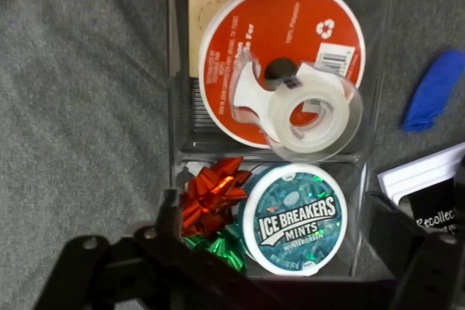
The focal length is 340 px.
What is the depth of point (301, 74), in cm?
19.7
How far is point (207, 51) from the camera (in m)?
0.193
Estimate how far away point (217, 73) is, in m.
0.199
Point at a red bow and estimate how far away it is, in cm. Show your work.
Location: (212, 197)
Opposite edges: (188, 237), (237, 157)
Apparent size = √((237 - 188)² + (237 - 157)²) = 94 px
Actual size ≈ 6.5 cm
Distance from the camera = focal length × actual size / apparent size = 340 × 6.5 / 94 = 23.5 cm
